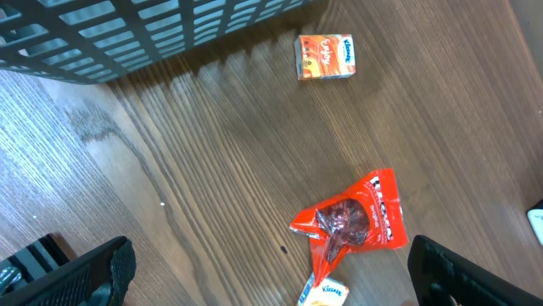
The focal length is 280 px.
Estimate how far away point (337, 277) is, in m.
0.39
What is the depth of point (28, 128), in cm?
30.0
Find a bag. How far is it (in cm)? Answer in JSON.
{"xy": [353, 223], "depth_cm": 34.0}
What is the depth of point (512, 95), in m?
0.45
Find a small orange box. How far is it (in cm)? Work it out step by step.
Position in the image: (325, 51)
Edge pixels: (296, 57), (354, 55)
Span in the image = √((354 - 296)² + (57 - 55)²) = 58 px
True span ≈ 7.6 cm
Distance from the camera = focal length · true span / span in the image = 280 · 7.6 / 58 = 36.7 cm
